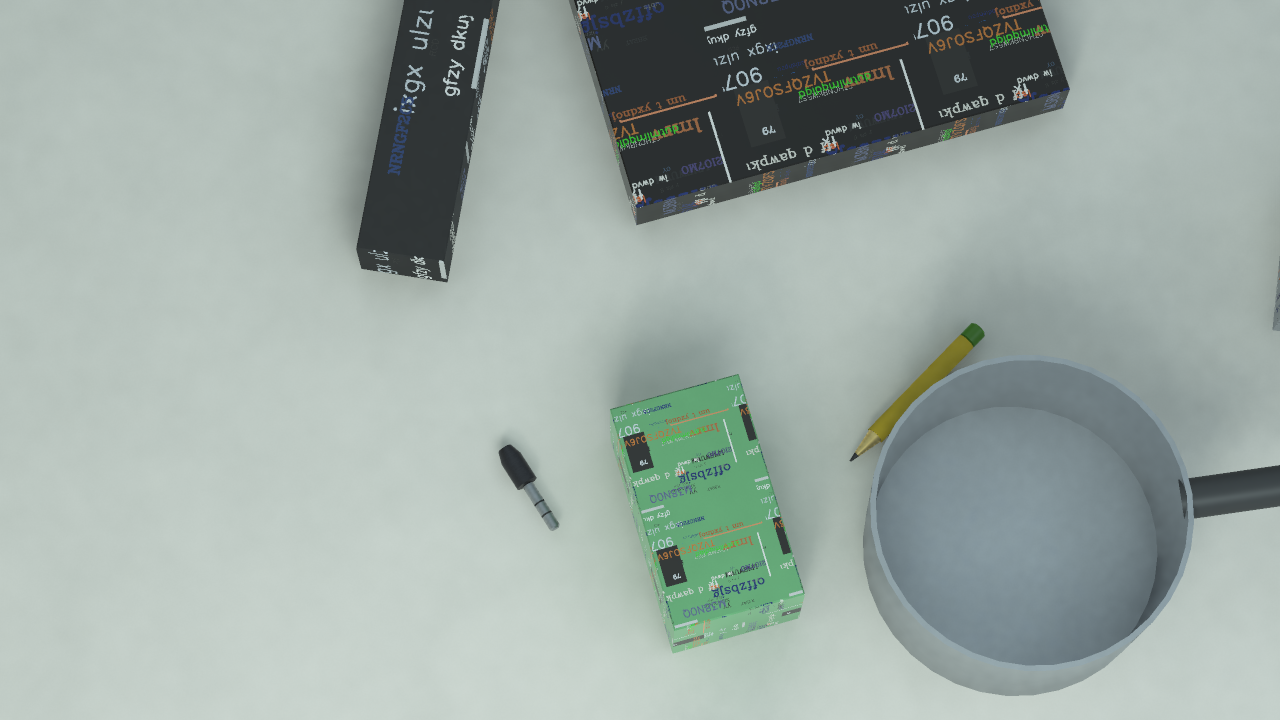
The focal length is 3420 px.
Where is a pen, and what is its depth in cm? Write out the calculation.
Location: (921, 386)
Edges: (850, 461), (980, 327)
Apparent size = sqrt((980 - 850)^2 + (461 - 327)^2) = 187 px
True size: about 10.6 cm
Depth = focal length * true size / apparent size = 3420 * 10.6 / 187 = 193.9 cm
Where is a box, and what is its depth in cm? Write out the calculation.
Location: (706, 513)
Edges: (671, 392), (741, 633)
Apparent size = sqrt((741 - 671)^2 + (633 - 392)^2) = 251 px
True size: about 13.6 cm
Depth = focal length * true size / apparent size = 3420 * 13.6 / 251 = 185.3 cm
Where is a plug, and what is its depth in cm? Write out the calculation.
Location: (525, 482)
Edges: (503, 447), (555, 529)
Apparent size = sqrt((555 - 503)^2 + (529 - 447)^2) = 97 px
True size: about 5.4 cm
Depth = focal length * true size / apparent size = 3420 * 5.4 / 97 = 190.4 cm
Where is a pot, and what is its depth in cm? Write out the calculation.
Location: (1034, 523)
Edges: (897, 638), (1147, 406)
Apparent size = sqrt((1147 - 897)^2 + (638 - 406)^2) = 341 px
True size: about 18.3 cm
Depth = focal length * true size / apparent size = 3420 * 18.3 / 341 = 183.5 cm
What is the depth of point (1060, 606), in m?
1.874
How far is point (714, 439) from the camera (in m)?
1.829
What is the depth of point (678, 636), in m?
1.823
